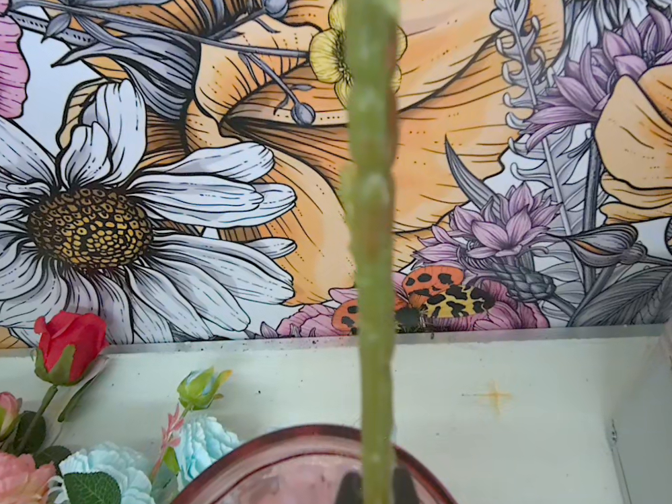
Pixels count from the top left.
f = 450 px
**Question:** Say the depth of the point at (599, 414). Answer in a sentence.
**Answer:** The camera is separated from the point at (599, 414) by 36.3 centimeters.

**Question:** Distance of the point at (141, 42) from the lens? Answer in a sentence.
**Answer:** By my estimate, the point at (141, 42) is 28.6 centimeters from the camera.

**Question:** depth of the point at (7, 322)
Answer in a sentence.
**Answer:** Looking through the camera, the point at (7, 322) is about 48.4 centimeters away.

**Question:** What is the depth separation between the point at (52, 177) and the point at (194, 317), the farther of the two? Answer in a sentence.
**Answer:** The difference in camera distance, the point at (194, 317) minus the point at (52, 177), is 10.5 centimeters.

